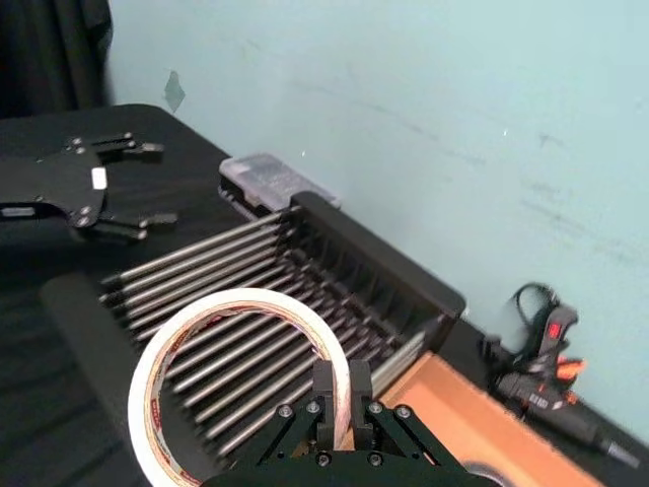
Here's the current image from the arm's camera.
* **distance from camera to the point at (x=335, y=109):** 49.3 centimetres
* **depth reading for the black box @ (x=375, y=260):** 38.0 centimetres
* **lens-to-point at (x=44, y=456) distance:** 27.9 centimetres
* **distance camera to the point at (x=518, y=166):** 36.3 centimetres
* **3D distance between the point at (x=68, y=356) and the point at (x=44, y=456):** 8.6 centimetres
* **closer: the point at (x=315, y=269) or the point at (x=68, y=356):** the point at (x=68, y=356)
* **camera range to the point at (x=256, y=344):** 37.1 centimetres
